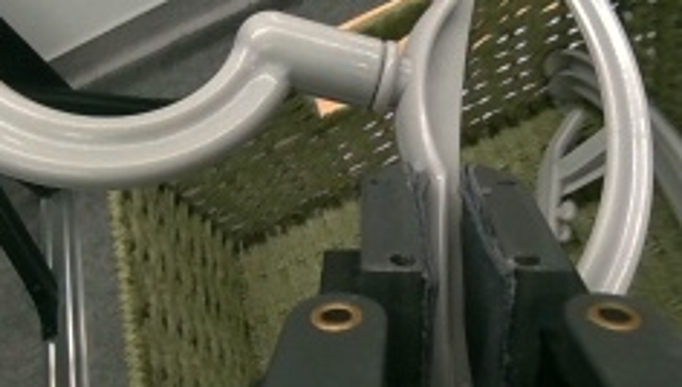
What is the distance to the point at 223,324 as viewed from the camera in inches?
12.33

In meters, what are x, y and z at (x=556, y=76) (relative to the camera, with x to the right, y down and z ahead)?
(0.118, -0.064, 0.337)

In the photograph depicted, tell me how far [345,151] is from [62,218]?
1.131 metres

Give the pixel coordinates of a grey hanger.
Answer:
(440, 108)

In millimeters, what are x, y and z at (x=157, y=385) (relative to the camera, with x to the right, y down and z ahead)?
(-67, 70, 233)

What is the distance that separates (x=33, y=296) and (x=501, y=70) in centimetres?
112.1

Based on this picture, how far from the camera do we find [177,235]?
30.8 cm

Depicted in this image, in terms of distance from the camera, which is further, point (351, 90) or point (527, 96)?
point (527, 96)

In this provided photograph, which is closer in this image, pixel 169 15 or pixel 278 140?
pixel 278 140

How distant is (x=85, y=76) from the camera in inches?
58.13

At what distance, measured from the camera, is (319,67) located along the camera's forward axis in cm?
9.4

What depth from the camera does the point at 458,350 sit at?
0.089 metres

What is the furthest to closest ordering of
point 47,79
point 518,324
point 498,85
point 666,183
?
point 47,79 > point 498,85 > point 666,183 > point 518,324

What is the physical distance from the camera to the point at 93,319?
1178 millimetres

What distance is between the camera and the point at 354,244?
35.9 cm

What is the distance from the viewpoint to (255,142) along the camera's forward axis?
321mm

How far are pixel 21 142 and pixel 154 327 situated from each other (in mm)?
174

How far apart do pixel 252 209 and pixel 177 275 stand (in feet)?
0.256
